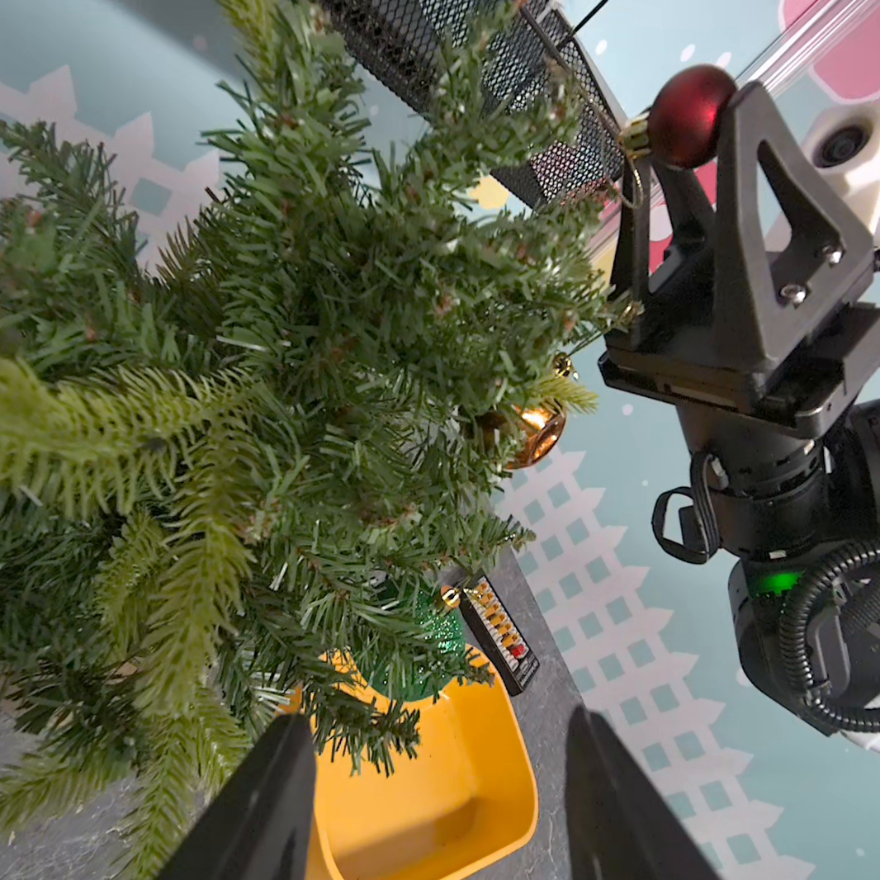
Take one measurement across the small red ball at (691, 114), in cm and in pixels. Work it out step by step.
Actual size ≈ 2.1 cm
Opposite edges: (654, 102), (717, 123)
Size in the image = √((717 − 654)² + (123 − 102)²) = 66 px
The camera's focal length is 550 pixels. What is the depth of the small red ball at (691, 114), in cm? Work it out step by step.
Distance from the camera = focal length × actual size / size in the image = 550 × 2.1 / 66 = 17.5 cm
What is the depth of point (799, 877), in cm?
65.8
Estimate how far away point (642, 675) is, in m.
0.775
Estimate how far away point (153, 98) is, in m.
0.438
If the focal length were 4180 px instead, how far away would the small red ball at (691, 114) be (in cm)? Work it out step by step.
Distance from the camera = focal length × actual size / size in the image = 4180 × 2.1 / 66 = 133.0 cm
